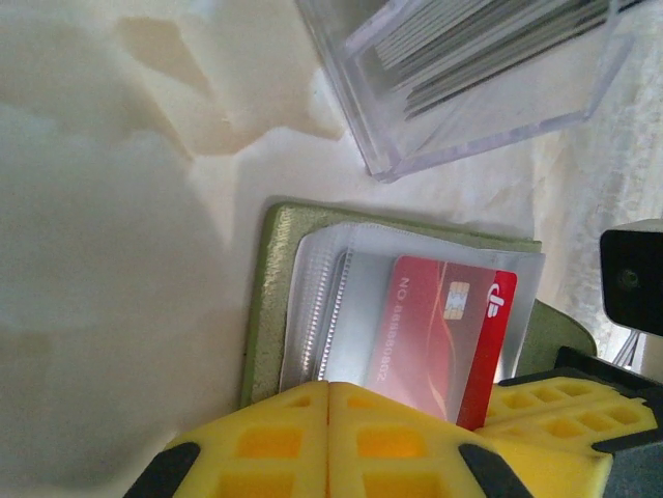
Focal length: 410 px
I'm wondering how far the small olive-green folding card holder near column 271, row 301 is from the red chip card near column 440, row 332.
a: 54 mm
b: 301 mm
c: 170 mm
d: 96 mm
a
please estimate depth for the small olive-green folding card holder near column 271, row 301
a: 81 mm
b: 144 mm
a
Taking 77 mm as the threshold, is pixel column 492, row 173 beyond it from the camera?
a: Yes
b: No
a
I want to know how far the red chip card near column 440, row 332 is from the camera.
a: 112 mm
b: 236 mm
a
Of pixel column 395, row 427 and pixel column 367, row 384, which one is farther from the camera?
a: pixel column 395, row 427
b: pixel column 367, row 384
b
Tell me the distance from the camera to pixel column 213, row 109.
a: 67 mm
b: 125 mm
c: 234 mm
a
which is nearer, pixel column 618, row 301 or pixel column 296, row 448
a: pixel column 296, row 448
b: pixel column 618, row 301
a
How far away does pixel column 33, row 188 sit from the point where this was shot?
a: 52 mm
b: 14 mm
c: 102 mm
d: 27 mm
a
